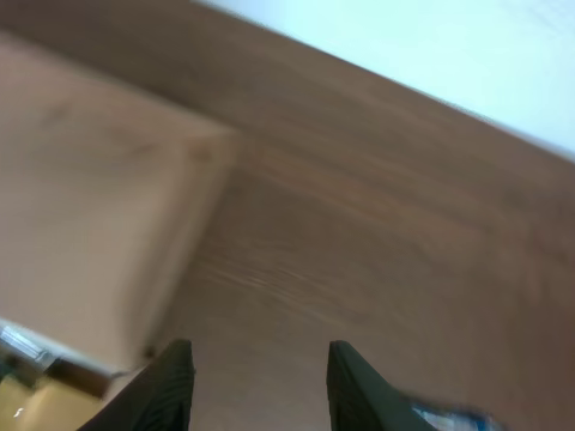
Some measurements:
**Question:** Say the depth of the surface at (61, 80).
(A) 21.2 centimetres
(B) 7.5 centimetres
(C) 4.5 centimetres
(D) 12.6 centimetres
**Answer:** (A)

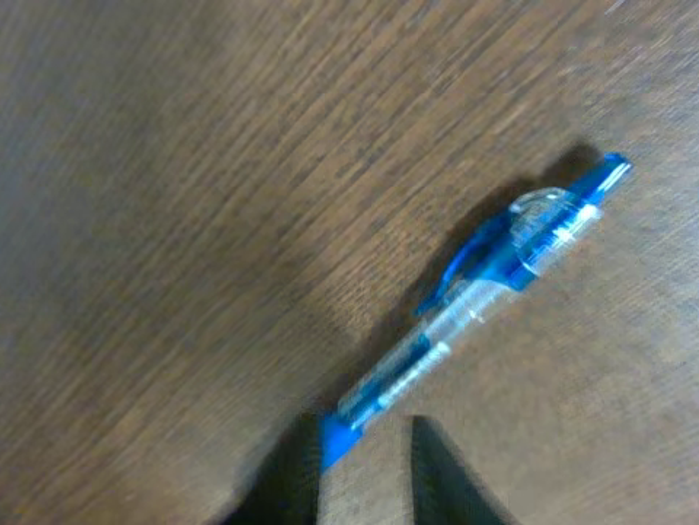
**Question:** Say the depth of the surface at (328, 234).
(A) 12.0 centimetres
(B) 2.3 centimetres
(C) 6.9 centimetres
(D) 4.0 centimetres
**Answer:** (A)

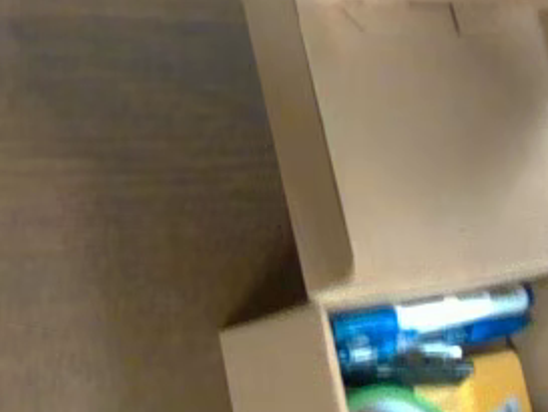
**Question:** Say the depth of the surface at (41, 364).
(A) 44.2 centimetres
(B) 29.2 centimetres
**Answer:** (B)

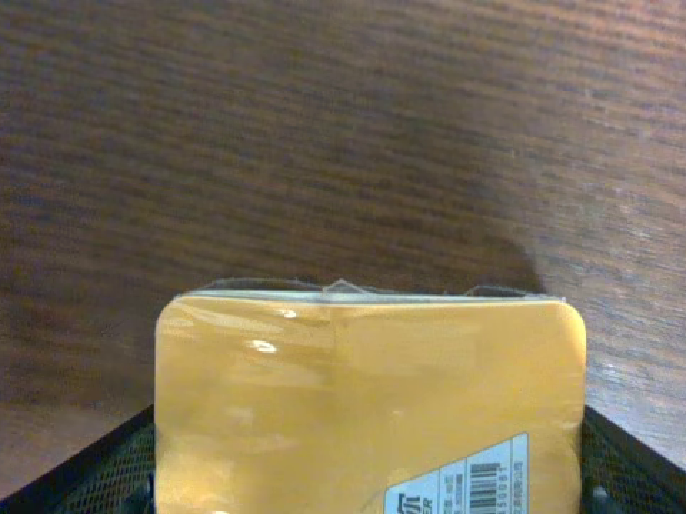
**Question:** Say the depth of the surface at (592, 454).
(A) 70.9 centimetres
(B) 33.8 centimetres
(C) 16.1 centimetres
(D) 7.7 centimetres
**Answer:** (D)

